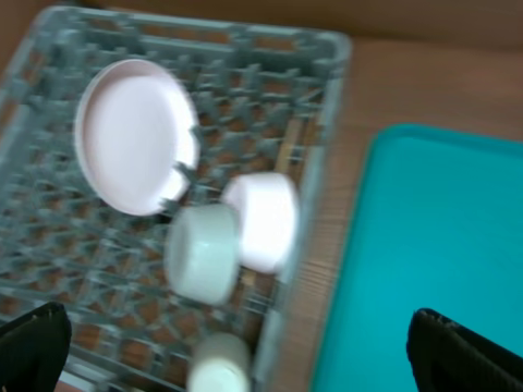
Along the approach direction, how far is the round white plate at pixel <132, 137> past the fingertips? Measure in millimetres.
354

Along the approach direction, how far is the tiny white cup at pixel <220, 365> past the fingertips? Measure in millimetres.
162

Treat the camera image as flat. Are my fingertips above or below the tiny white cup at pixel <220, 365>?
above

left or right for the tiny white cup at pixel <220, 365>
left

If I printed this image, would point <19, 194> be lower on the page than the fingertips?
no

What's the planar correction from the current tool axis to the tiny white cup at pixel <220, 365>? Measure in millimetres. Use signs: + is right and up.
-18, -222

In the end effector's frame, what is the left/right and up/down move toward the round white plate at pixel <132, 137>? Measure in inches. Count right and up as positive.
-5.2, -2.1

